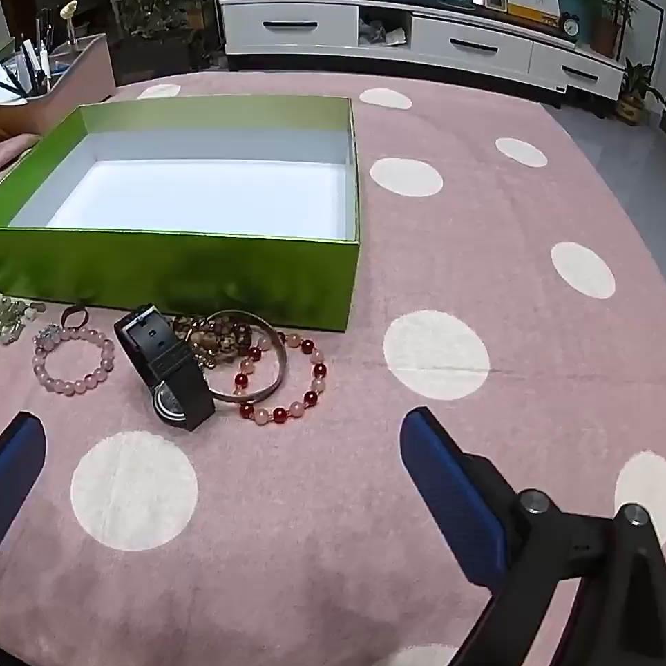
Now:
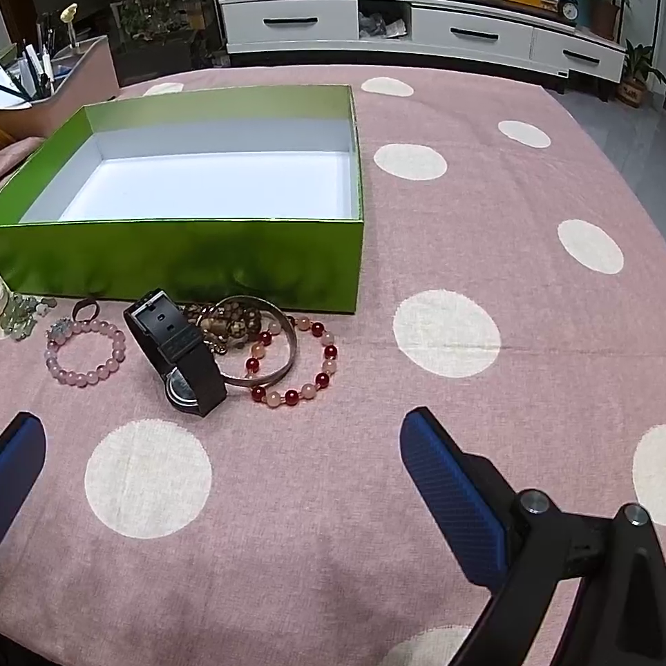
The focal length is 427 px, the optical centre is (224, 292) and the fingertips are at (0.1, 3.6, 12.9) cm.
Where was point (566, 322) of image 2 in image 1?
[554, 346]
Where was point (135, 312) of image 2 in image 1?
[126, 327]
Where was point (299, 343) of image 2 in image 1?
[289, 360]
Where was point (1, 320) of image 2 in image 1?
out of view
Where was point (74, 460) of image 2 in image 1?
[60, 470]
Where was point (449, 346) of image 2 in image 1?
[438, 368]
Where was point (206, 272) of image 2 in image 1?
[198, 284]
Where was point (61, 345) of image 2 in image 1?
[49, 352]
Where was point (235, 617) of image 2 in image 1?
[218, 632]
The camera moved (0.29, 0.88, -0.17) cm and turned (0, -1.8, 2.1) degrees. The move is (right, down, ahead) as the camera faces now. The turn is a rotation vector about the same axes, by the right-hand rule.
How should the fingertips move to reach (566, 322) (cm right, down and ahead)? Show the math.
Match in image 1: (554, 346)
Lens distortion: too large to triangulate
Estimated depth ≈ 22.6 cm
Right of the camera ≈ 23.8 cm
Down from the camera ≈ 2.1 cm
Offset = (right, down, depth) - fingertips = (23.8, 2.1, 22.6) - (0.1, 3.6, 12.9) = (23.7, -1.5, 9.7) cm
Between the fingers? no
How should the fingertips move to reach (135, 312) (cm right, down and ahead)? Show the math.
Match in image 1: (126, 327)
Lens distortion: small
With the camera's turn undone = (126, 327) rotated by (0, 1.8, -2.1) degrees = (141, 330)
Shift in y = 330 - 312 = 18 px
Pixels from centre = 330 - 292 = 38 px
Depth = (focal length * move down - pixels from centre * move ahead) / shift = (427 * 0.88 - 38 * (-0.17)) / 18 = (375.76 - (-6.46)) / 18 = 382.22 / 18 = 21.2 cm
Right of the camera = (x - centre x) * depth / focal length = (135 - 224) * 21.2 / 427 = -4.4 cm
Down from the camera = (y - centre y) * depth / focal length = (312 - 292) * 21.2 / 427 = 1.0 cm
Offset = (right, down, depth) - fingertips = (-4.4, 1.0, 21.2) - (0.1, 3.6, 12.9) = (-4.5, -2.6, 8.3) cm
Between the fingers? no
